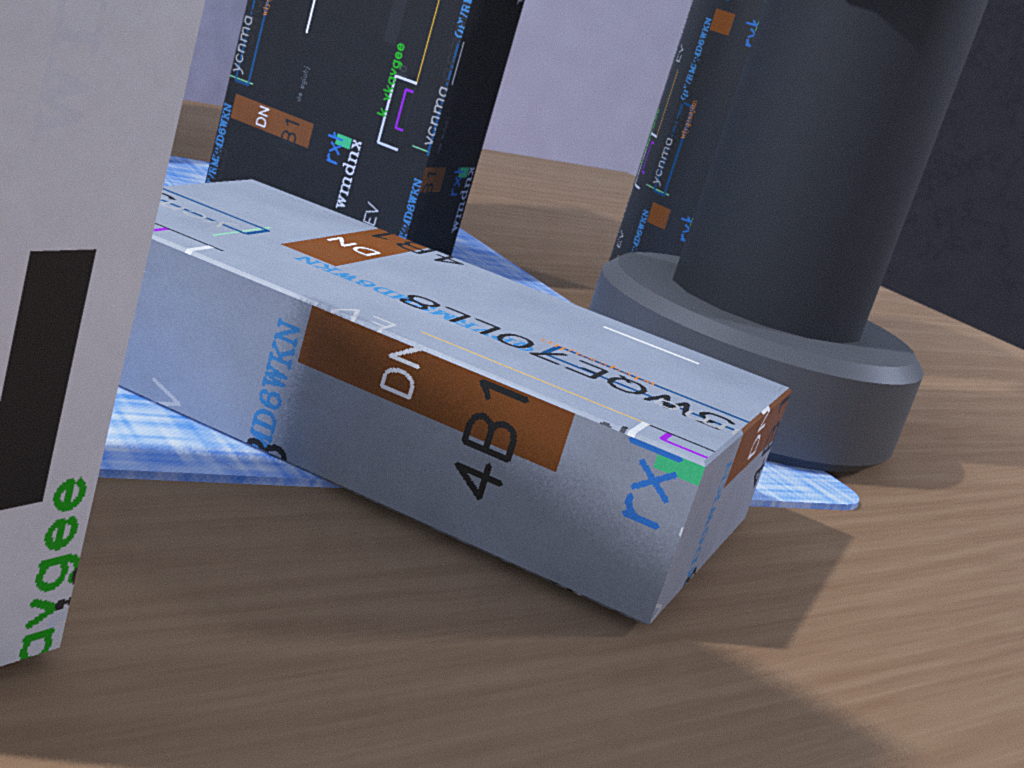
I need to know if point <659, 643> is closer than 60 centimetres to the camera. yes
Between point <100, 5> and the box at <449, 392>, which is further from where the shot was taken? the box at <449, 392>
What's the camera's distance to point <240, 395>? 32.7 centimetres
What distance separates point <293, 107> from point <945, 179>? 322.9 centimetres
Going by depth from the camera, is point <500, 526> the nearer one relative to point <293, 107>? yes
